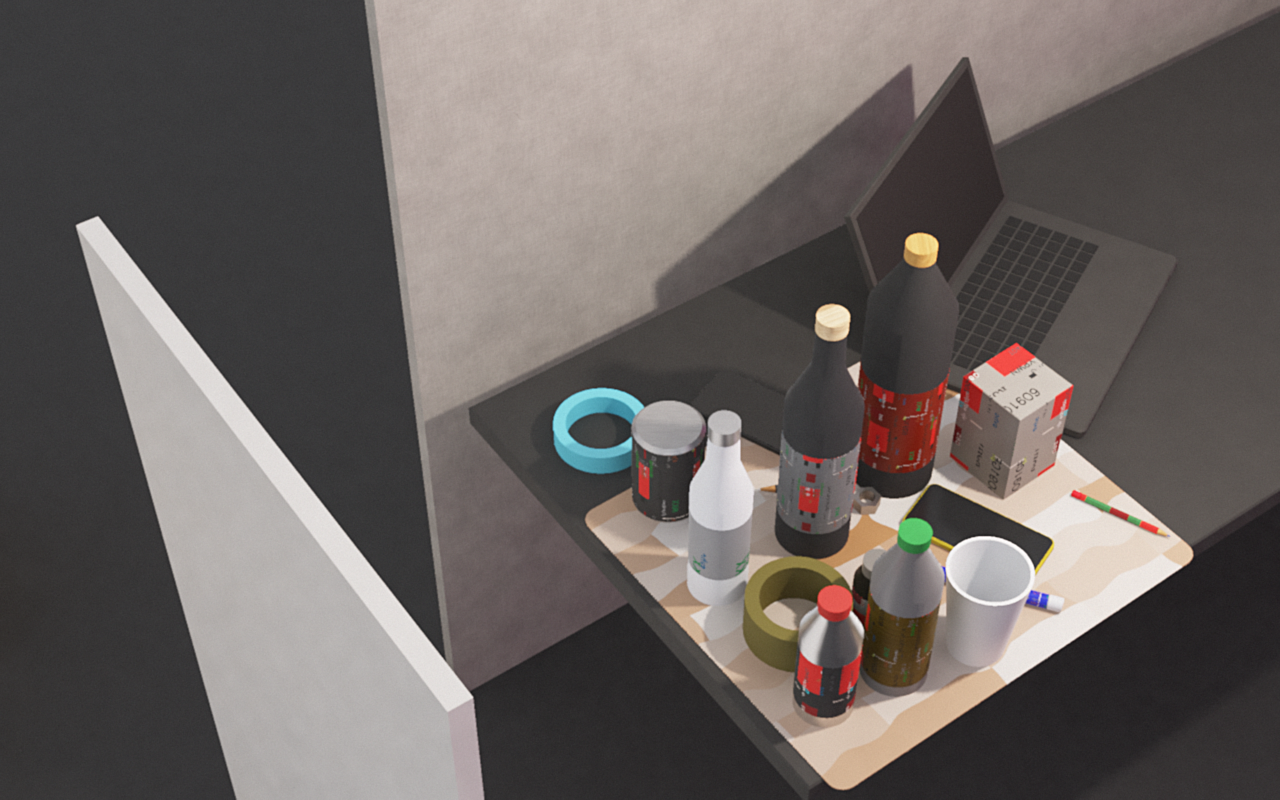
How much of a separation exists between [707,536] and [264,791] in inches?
24.26

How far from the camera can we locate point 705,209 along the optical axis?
2.257 m

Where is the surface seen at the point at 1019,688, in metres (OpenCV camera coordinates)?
(0.514, 0.391, 2.588)

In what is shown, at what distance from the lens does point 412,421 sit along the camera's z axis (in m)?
2.934

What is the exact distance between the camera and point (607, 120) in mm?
2063

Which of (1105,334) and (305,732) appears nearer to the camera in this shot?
(305,732)

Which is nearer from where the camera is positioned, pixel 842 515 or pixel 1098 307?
pixel 842 515

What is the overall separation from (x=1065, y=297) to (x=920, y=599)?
599 millimetres

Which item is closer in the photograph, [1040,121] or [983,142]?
[983,142]

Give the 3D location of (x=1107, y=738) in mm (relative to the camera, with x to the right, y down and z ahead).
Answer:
(620, 449, 2532)

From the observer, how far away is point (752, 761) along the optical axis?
2.507m

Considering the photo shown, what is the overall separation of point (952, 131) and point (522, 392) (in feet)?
1.872

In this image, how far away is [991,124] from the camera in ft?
8.222

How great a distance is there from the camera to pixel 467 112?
193.3 centimetres

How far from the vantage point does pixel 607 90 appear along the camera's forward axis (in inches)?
80.12

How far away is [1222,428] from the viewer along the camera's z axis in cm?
204.5

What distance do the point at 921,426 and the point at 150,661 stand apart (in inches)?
48.75
